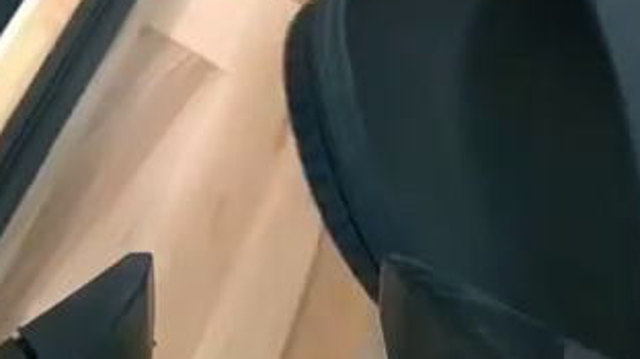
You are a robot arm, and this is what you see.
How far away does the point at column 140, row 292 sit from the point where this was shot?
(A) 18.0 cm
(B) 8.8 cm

B

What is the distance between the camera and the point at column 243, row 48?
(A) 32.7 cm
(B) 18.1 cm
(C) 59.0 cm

A

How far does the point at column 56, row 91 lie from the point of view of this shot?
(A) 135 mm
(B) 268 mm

B

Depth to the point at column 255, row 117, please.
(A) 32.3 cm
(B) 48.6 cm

A

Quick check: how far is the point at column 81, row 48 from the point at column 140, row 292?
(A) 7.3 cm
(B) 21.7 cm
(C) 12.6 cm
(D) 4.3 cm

B

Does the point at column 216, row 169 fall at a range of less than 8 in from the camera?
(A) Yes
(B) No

B

